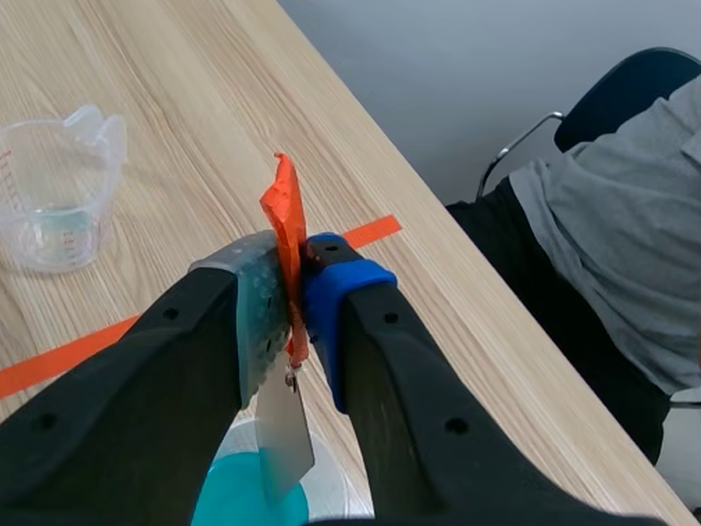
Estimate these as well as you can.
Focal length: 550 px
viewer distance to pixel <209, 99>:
56.4 centimeters
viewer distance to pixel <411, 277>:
51.9 centimeters
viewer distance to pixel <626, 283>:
69.4 centimeters
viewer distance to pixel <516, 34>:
88.4 centimeters
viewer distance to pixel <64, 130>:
40.1 centimeters
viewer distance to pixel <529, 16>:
85.6 centimeters
